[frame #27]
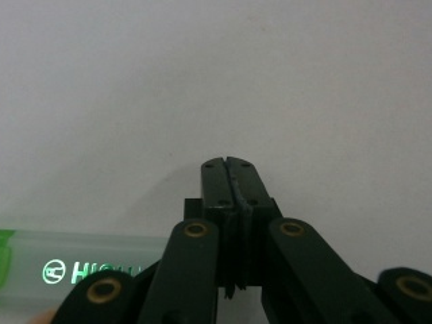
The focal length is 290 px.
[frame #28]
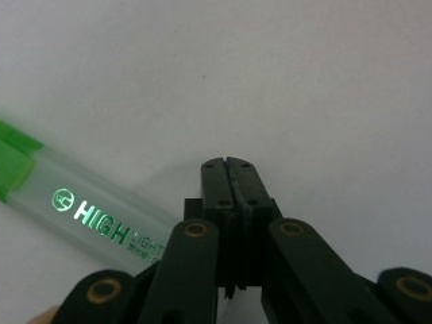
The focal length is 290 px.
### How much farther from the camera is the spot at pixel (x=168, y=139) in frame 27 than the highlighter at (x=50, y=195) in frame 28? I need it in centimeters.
2.3cm

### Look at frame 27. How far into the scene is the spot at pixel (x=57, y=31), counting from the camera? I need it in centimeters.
approx. 16.4cm

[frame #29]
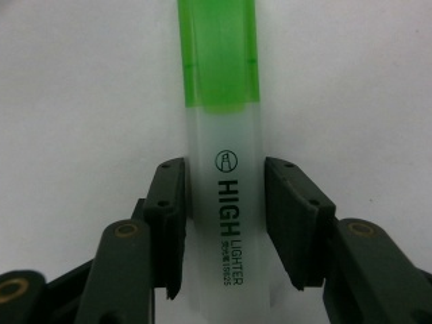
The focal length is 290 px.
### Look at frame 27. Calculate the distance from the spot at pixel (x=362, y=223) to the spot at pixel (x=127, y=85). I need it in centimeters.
approx. 13.3cm

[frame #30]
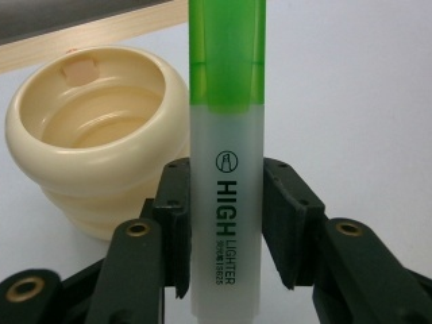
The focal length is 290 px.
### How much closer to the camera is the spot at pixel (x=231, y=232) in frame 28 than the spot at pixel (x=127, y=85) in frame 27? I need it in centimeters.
7.5cm

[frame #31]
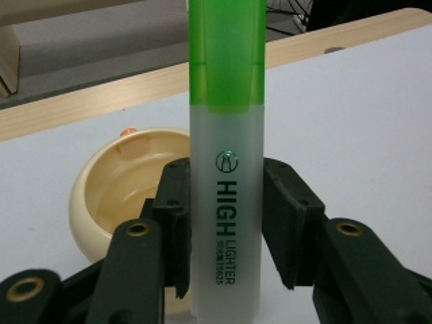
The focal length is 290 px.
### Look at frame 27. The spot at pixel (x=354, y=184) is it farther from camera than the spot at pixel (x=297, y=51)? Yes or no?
no

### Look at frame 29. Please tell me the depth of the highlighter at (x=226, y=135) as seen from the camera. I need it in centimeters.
approx. 8.6cm

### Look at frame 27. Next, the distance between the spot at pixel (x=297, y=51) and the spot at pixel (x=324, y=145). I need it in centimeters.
approx. 5.8cm

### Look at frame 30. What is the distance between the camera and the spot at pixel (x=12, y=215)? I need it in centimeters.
approx. 21.9cm

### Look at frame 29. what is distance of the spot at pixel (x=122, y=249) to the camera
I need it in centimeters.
approx. 6.2cm

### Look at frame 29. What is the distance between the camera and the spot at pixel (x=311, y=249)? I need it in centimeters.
approx. 7.5cm

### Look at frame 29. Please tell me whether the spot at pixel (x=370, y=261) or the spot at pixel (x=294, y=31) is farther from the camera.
the spot at pixel (x=294, y=31)

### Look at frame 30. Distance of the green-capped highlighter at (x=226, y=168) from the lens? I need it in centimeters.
approx. 8.5cm

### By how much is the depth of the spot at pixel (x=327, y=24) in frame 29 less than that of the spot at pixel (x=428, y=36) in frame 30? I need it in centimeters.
25.0cm

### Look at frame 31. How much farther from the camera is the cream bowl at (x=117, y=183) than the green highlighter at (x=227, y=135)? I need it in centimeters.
approx. 12.0cm

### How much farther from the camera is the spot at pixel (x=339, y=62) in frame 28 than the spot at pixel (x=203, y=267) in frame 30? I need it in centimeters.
6.0cm

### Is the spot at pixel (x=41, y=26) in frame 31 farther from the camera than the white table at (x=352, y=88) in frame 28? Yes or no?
yes

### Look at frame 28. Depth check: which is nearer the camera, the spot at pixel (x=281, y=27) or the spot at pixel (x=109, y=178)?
the spot at pixel (x=109, y=178)

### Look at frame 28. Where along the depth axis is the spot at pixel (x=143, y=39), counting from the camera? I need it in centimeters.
approx. 14.2cm

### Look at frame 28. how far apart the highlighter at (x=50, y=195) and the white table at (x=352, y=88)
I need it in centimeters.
approx. 14.9cm

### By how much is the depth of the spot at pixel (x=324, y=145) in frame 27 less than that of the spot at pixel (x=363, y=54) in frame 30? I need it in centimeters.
19.6cm

